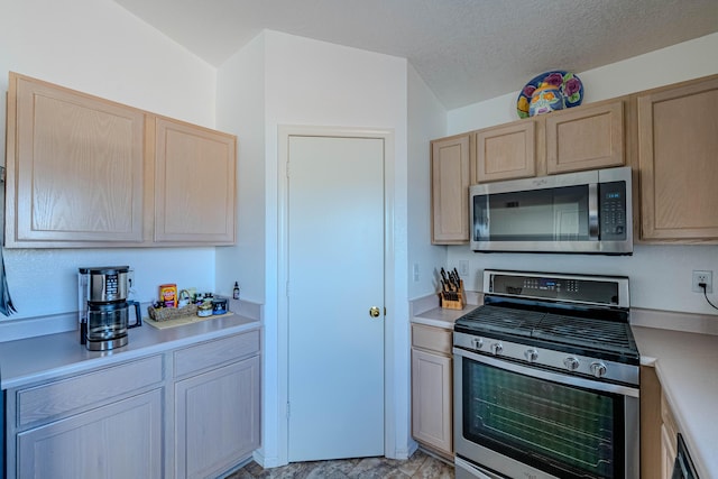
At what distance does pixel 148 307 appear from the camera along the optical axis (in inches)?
78.5

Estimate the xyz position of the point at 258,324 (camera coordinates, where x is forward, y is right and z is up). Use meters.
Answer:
(1.94, -0.63, -0.54)

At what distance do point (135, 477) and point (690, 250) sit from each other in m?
3.12

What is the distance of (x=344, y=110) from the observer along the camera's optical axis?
2037 mm

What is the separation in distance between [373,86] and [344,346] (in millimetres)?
1729

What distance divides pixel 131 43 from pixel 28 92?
892mm

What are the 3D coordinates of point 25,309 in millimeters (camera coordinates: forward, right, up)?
(1602, -1734, -361)

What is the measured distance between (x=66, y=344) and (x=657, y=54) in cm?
363

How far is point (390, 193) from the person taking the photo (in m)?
2.04

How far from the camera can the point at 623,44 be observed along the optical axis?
182 cm

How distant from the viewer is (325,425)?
78.1 inches

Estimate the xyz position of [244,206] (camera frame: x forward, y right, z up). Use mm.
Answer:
(2123, -792, 224)

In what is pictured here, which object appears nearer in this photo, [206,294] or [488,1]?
[488,1]

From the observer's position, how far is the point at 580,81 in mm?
2068

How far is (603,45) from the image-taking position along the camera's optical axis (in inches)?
72.5

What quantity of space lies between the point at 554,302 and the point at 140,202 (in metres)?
2.58

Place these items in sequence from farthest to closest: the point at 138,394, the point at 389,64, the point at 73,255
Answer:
the point at 389,64, the point at 73,255, the point at 138,394

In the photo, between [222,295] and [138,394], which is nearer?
[138,394]

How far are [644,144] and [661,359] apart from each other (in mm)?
1070

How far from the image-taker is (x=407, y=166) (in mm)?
2074

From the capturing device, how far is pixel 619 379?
1337mm

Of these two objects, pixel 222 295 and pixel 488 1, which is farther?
pixel 222 295

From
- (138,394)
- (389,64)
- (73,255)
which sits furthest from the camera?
(389,64)
